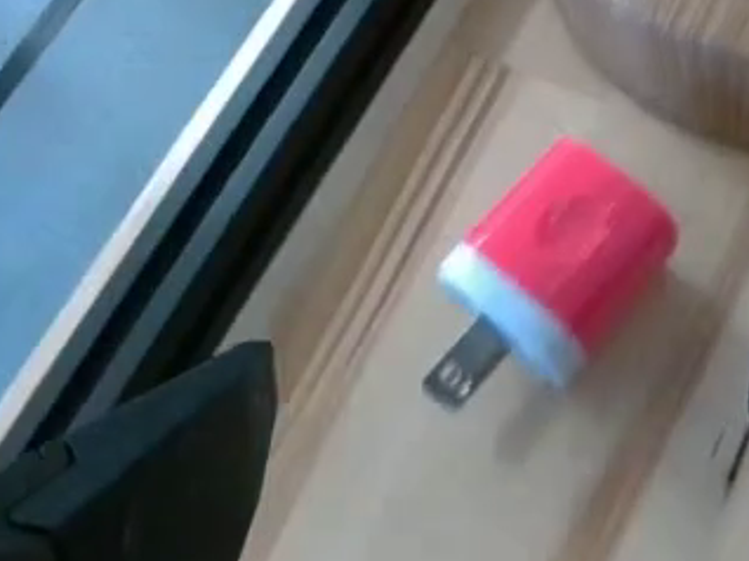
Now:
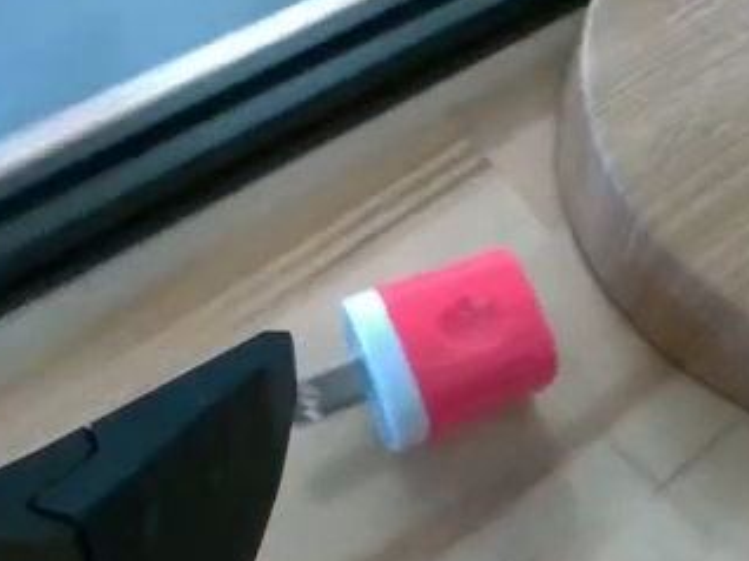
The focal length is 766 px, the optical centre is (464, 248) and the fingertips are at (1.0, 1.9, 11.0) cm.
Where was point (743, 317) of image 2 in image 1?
out of view
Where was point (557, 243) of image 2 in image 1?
[611, 106]
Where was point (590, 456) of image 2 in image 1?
out of view
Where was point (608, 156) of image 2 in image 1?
out of view
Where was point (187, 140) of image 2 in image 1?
[229, 191]
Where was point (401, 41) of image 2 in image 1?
out of view
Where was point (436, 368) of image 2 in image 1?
[559, 288]
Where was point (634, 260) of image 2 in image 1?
[696, 78]
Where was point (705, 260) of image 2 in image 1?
out of view
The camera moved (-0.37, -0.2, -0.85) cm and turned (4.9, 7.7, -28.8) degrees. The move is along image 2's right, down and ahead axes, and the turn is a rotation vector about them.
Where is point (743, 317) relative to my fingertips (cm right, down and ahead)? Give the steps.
Same point in image 1: out of view, so can't triangulate
Depth by eye ≈ 14.3 cm
Right of the camera = (x − centre x) × depth ÷ focal length = (743 − 464) × 14.3 ÷ 766 = 5.2 cm
Down from the camera = (y − centre y) × depth ÷ focal length = (317 − 248) × 14.3 ÷ 766 = 1.3 cm
Offset = (right, down, depth) − fingertips = (5.2, 1.3, 14.3) − (1.0, 1.9, 11.0) = (4.2, -0.6, 3.3) cm
If I closed now, would that point be between the fingertips? no
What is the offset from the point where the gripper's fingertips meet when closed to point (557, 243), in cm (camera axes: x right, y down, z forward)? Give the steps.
Same point in image 1: (611, 106)
Lens distortion: small, but the point shifts too little to triangulate reliably
Depth by eye ≈ 18.2 cm
Right of the camera = (x − centre x) × depth ÷ focal length = (557 − 464) × 18.2 ÷ 766 = 2.2 cm
Down from the camera = (y − centre y) × depth ÷ focal length = (243 − 248) × 18.2 ÷ 766 = -0.1 cm
Offset = (right, down, depth) − fingertips = (2.2, -0.1, 18.2) − (1.0, 1.9, 11.0) = (1.2, -2.0, 7.2) cm
If I closed now, would that point be between the fingertips? no
